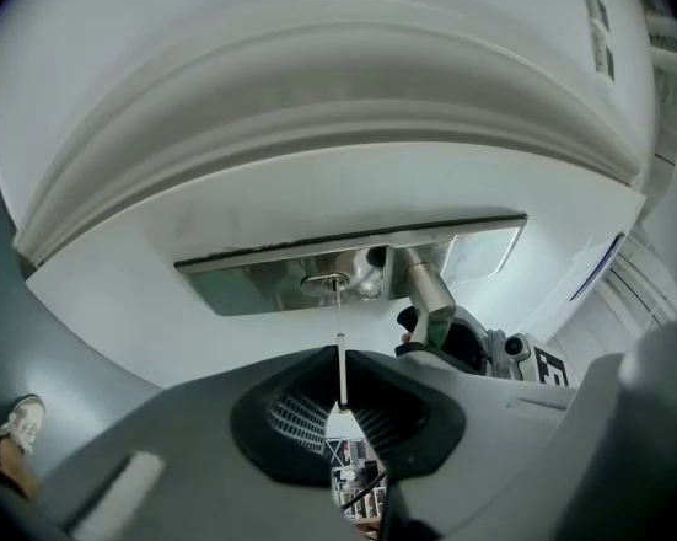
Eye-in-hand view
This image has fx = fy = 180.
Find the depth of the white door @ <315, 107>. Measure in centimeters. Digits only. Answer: 8.8
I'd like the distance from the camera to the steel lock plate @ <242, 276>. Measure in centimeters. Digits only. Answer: 12.9
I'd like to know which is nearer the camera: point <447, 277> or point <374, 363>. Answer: point <374, 363>
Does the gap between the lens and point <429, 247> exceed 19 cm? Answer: No
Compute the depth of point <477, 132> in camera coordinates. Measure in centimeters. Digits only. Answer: 8.5
